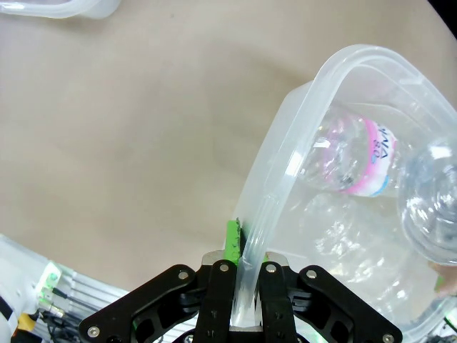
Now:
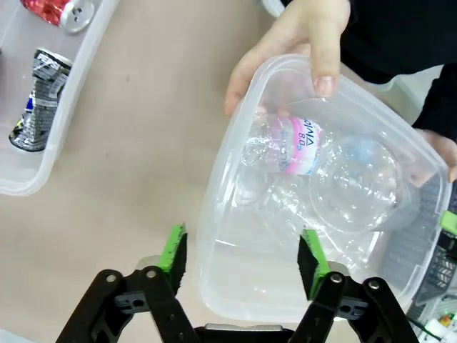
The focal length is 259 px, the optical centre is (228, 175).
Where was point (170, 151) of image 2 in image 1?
[244, 20]
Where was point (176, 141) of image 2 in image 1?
[252, 12]
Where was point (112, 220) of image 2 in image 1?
[164, 91]
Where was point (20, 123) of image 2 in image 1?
out of view
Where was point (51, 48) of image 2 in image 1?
out of view
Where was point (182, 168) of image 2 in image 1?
[256, 41]
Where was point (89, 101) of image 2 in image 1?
out of view
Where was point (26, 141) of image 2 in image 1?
out of view
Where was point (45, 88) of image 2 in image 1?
out of view
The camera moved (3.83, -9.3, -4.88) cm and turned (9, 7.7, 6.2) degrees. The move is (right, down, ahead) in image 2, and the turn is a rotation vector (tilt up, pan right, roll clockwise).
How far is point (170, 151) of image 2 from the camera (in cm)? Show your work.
In image 1: (244, 20)
Lens distortion: too large to triangulate
Estimated depth ≈ 31.0 cm
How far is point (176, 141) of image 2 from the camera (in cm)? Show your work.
In image 1: (252, 12)
Lens distortion: too large to triangulate
Estimated depth ≈ 31.1 cm
